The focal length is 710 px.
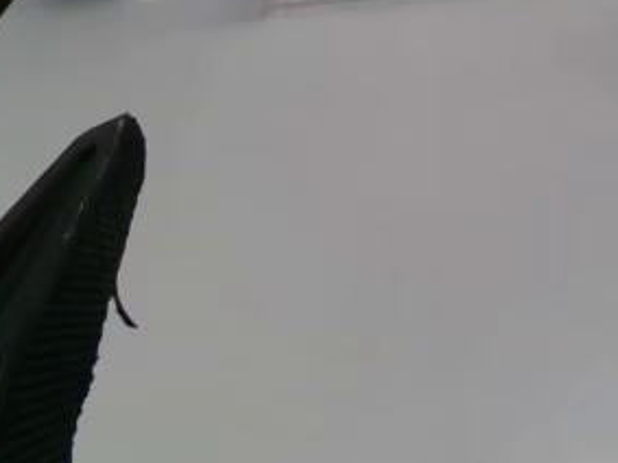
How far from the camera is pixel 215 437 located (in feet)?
0.84

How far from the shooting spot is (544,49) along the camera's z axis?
0.39 m

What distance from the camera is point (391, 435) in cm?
24.7

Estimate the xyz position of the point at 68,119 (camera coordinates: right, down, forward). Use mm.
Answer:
(-138, -66, 411)

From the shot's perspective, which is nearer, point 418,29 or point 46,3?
point 418,29

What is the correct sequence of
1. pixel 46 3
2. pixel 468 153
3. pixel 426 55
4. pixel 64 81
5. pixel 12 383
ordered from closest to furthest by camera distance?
pixel 12 383
pixel 468 153
pixel 426 55
pixel 64 81
pixel 46 3

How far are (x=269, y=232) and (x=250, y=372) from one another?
0.239 ft

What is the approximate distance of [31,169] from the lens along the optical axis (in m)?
0.38

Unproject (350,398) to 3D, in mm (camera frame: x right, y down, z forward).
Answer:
(15, 59, 259)

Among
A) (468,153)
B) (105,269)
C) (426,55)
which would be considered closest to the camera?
(105,269)

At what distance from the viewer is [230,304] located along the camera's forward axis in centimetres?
29.8

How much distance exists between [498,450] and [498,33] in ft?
0.86

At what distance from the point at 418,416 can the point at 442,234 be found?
8.7cm

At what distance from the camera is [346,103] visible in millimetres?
384

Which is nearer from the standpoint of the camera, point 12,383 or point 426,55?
point 12,383

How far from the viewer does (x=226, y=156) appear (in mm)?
366

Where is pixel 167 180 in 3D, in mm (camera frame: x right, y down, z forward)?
(-71, -26, 360)

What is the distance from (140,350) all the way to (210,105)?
163 mm

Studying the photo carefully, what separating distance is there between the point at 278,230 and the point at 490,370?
11.5 centimetres

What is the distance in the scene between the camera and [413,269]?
0.30 meters

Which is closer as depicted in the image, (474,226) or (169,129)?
(474,226)

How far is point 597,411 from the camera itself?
240 millimetres

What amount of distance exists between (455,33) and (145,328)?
253 mm
